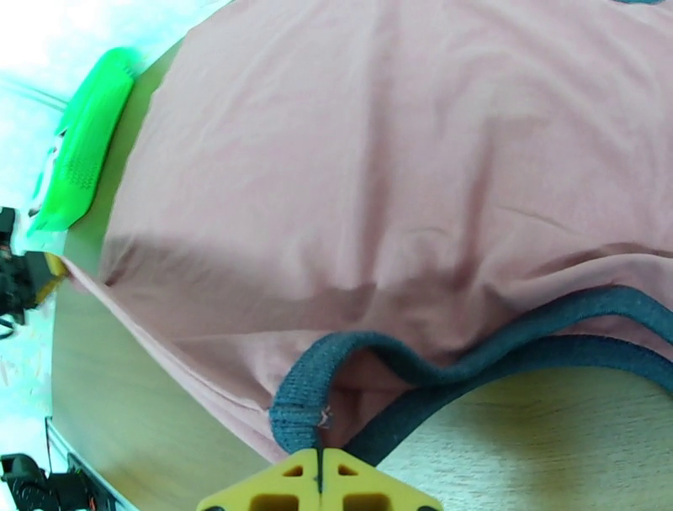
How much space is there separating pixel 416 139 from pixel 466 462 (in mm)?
174

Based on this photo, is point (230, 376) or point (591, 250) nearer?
point (591, 250)

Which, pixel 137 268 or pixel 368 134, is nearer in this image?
pixel 368 134

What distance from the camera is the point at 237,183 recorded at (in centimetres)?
26.4

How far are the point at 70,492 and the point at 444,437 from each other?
18.78 inches

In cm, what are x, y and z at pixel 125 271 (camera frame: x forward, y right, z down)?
(34.4, -22.3, -0.7)

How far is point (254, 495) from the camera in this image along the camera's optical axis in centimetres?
6.5

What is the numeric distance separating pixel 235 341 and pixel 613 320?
0.22 m

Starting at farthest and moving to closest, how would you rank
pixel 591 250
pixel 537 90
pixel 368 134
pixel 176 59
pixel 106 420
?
pixel 176 59 > pixel 106 420 > pixel 368 134 > pixel 537 90 > pixel 591 250

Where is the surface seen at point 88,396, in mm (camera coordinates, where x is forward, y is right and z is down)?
(363, -315, 157)

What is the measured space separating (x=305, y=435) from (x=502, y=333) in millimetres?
95

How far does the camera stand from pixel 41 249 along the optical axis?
56.1cm

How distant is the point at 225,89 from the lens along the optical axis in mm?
315

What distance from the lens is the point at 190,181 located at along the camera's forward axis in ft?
1.00

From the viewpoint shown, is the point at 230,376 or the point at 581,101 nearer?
the point at 581,101

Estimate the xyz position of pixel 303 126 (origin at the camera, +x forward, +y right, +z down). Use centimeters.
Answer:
(23.9, -1.8, -10.9)

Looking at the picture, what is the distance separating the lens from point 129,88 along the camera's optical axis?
1.727 feet

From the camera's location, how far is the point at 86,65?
1.705 ft

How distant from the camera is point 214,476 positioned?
219 millimetres

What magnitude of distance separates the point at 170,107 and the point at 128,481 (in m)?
0.45

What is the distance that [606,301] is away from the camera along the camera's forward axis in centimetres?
11.2

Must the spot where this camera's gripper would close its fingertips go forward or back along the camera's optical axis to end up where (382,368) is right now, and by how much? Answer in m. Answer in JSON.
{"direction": "forward", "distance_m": 0.056}

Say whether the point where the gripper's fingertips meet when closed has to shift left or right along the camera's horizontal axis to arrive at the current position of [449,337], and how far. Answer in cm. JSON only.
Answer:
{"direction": "right", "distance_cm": 5.4}

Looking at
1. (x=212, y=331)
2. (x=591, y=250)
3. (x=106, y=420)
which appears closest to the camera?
(x=591, y=250)

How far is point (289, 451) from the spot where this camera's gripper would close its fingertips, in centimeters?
1.6

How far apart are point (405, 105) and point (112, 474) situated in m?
0.47

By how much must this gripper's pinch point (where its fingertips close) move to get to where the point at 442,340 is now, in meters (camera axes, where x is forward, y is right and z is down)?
(0.066, 0.051, -0.020)
